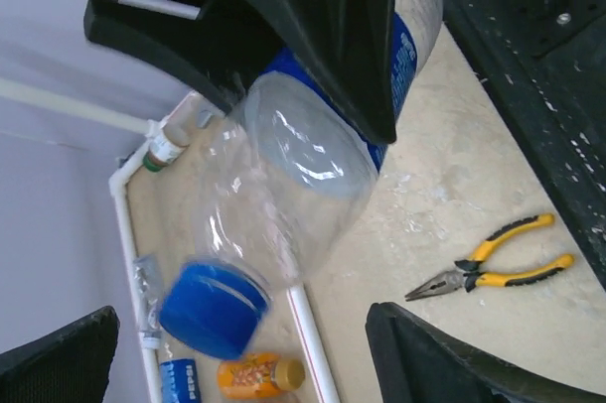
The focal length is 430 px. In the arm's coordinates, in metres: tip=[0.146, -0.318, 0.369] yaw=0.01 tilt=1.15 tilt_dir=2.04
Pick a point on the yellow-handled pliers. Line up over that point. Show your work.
Yellow-handled pliers: at (463, 277)
Where the gripper would land: (250, 310)
Gap right in the picture ≈ -0.059 m (as if seen from straight overhead; perspective puts the point's pixel right of the landing spot)
Gap up in the picture ≈ 0.022 m
Picture right, in the arm's axes = (cos(yaw), sin(yaw)) = (cos(0.01), sin(0.01)) = (1.000, 0.010)
Picture up, in the arm's axes = (-sin(yaw), cos(yaw)) = (-0.010, 1.000)
Move = gap right · picture right + gap up · picture up = -0.059 · (1.000, 0.010) + 0.022 · (-0.010, 1.000) = (-0.059, 0.021) m
New position = tip + move = (0.146, -0.318) + (-0.059, 0.021) = (0.087, -0.297) m
Distance to move = √((-0.059)² + 0.021²) = 0.063 m
Already lined up (within 0.02 m)? 0.063 ≥ 0.02, so no
